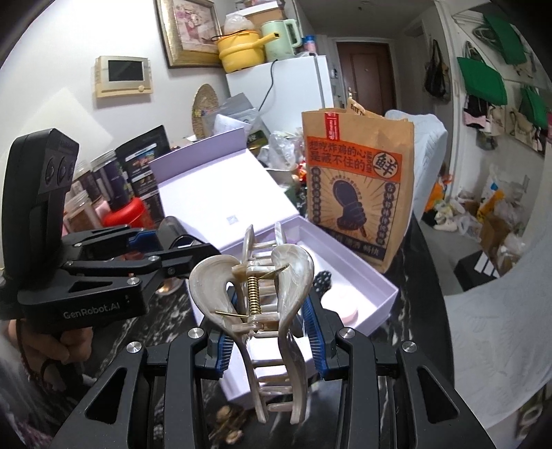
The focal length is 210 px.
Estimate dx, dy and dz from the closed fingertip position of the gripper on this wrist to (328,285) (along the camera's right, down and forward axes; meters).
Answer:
(0.081, 0.035, 0.167)

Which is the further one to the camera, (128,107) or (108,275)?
(128,107)

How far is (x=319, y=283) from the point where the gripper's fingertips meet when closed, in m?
0.175

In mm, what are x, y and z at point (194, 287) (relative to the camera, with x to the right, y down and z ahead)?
(-31, 21, 81)

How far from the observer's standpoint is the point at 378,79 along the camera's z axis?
98.96 inches

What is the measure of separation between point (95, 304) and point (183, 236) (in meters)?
0.078

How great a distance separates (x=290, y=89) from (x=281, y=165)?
60.3 centimetres

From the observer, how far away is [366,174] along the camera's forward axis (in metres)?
0.247

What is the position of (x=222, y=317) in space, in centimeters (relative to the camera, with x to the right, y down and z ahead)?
(-1.9, 3.2, 7.8)

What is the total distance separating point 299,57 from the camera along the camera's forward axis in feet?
2.473

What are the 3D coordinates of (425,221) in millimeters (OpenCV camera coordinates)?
(1305, -125, 1460)

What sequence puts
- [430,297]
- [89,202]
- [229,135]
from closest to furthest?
1. [430,297]
2. [89,202]
3. [229,135]

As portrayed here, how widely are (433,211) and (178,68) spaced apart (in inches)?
79.68

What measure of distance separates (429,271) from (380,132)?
24.2cm

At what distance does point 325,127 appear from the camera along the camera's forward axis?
9.79 inches

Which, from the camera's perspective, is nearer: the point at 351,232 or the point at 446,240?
the point at 351,232

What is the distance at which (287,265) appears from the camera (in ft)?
0.282

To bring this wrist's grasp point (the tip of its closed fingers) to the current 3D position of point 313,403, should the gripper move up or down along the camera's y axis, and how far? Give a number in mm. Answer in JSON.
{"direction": "down", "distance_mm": 150}

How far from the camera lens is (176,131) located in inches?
28.56

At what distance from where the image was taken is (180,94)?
69.4 cm

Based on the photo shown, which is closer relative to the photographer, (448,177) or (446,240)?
(446,240)

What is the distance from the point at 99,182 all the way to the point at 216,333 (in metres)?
0.415

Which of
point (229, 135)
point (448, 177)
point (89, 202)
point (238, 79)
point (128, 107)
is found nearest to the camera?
point (89, 202)

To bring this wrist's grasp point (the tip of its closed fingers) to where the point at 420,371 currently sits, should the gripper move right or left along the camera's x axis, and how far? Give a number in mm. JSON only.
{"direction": "right", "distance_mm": 50}

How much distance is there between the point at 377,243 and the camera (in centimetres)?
28.6

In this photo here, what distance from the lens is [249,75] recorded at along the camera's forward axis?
32.38 inches

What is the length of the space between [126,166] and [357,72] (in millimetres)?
3809
